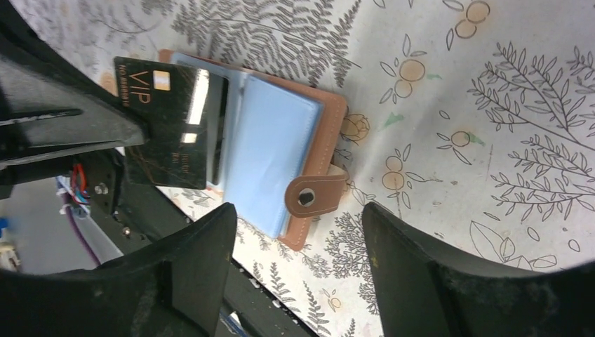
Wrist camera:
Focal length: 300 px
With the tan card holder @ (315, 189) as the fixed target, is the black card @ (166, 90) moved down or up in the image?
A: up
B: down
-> B
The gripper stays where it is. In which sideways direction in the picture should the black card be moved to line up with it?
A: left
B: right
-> B
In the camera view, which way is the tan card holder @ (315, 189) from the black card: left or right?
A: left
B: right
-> B
